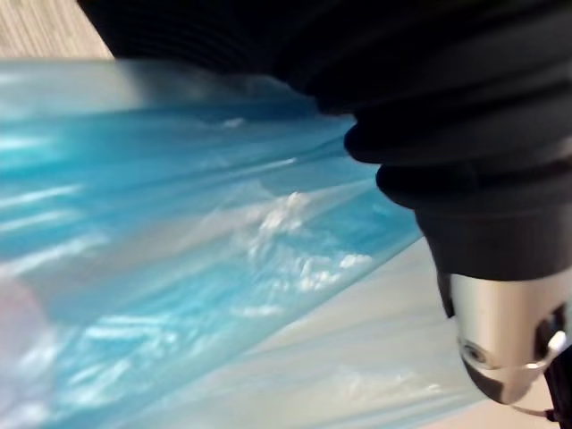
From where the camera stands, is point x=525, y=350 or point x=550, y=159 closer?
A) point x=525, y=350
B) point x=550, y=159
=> B) point x=550, y=159
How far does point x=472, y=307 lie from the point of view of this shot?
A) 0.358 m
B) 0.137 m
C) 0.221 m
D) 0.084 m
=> C) 0.221 m
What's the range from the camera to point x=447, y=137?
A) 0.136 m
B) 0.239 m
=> A) 0.136 m
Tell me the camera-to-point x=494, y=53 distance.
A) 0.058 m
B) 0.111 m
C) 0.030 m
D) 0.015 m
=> B) 0.111 m
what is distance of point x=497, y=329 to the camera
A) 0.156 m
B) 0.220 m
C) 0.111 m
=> B) 0.220 m
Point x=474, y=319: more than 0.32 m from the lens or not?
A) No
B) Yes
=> A) No
